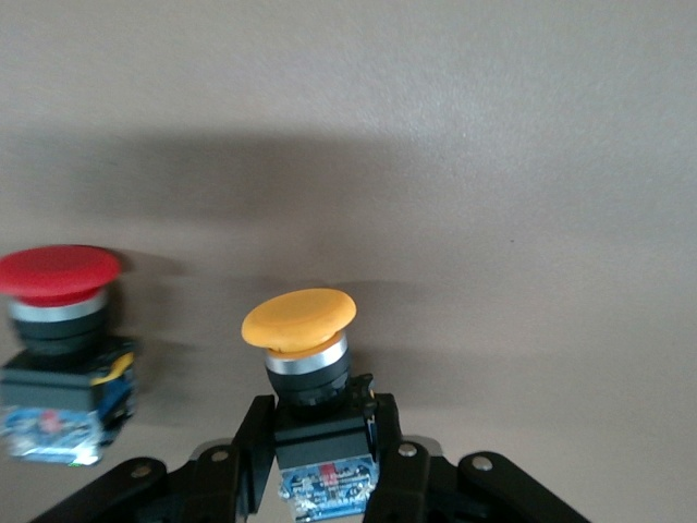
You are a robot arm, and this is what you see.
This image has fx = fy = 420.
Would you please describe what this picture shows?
A black gripper holds a yellow mushroom-shaped push button with a blue circuit board at its base, while a similar red button stands to the left against a plain greyish surface.
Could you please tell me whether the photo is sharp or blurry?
Somewhat blurry, especially towards the left.
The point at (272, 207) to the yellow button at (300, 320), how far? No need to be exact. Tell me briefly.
Looks like 5 cm.
